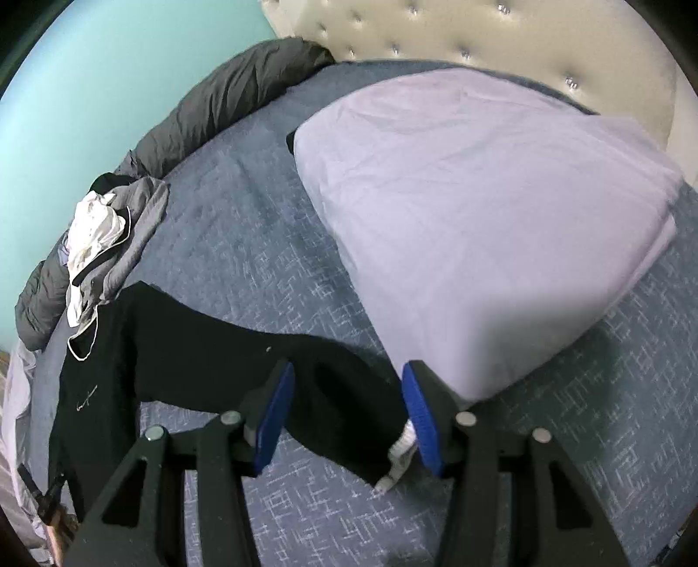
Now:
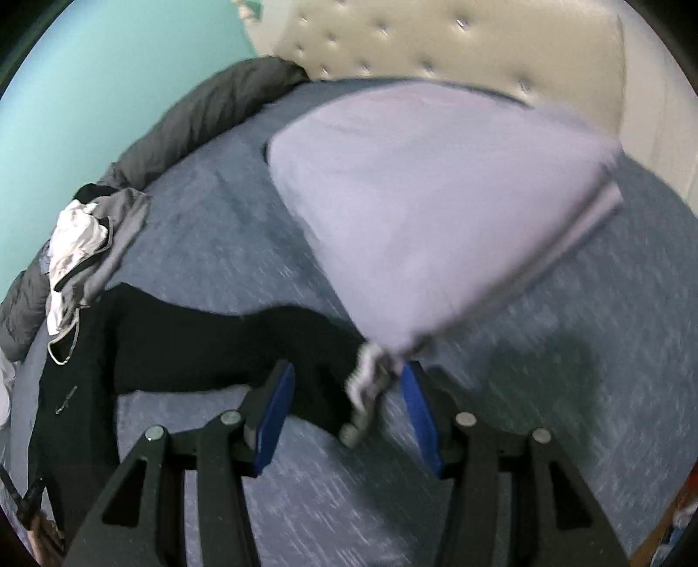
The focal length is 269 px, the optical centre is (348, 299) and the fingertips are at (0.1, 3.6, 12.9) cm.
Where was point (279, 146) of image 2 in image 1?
[306, 135]
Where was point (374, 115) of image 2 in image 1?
[410, 105]
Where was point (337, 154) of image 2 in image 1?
[371, 148]
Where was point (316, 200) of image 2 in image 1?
[348, 203]
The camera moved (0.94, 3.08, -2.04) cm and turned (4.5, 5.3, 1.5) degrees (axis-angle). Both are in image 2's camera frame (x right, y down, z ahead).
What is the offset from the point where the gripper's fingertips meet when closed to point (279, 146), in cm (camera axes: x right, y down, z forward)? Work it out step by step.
Same point in image 1: (306, 135)
Lens distortion: too large to triangulate
Estimated depth: about 26.8 cm
Right of the camera: about -8.0 cm
Down from the camera: about -17.7 cm
From the fingertips = (right, down, depth) - fingertips = (-8.0, -17.7, 26.8) - (0.1, 3.6, 12.9) = (-8.1, -21.3, 13.9) cm
Is that point where the fingertips would close? no
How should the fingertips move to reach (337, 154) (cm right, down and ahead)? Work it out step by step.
Same point in image 1: (371, 148)
Lens distortion: too large to triangulate
Estimated depth: about 19.3 cm
Right of the camera: about -0.8 cm
Down from the camera: about -11.6 cm
From the fingertips = (right, down, depth) - fingertips = (-0.8, -11.6, 19.3) - (0.1, 3.6, 12.9) = (-0.9, -15.2, 6.4) cm
Is that point where the fingertips would close? no
